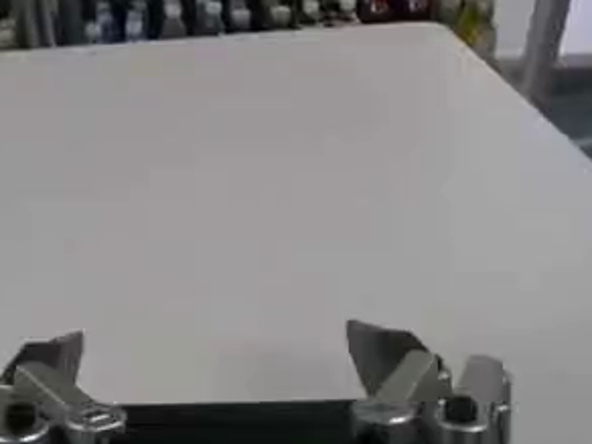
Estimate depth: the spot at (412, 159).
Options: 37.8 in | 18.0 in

18.0 in

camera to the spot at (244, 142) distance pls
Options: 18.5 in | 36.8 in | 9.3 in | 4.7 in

18.5 in

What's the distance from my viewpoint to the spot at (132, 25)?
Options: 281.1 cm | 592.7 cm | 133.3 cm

133.3 cm

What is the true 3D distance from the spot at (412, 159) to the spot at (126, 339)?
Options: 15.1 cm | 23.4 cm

23.4 cm

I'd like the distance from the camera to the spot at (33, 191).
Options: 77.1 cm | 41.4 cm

41.4 cm

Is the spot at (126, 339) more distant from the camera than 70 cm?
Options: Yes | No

No

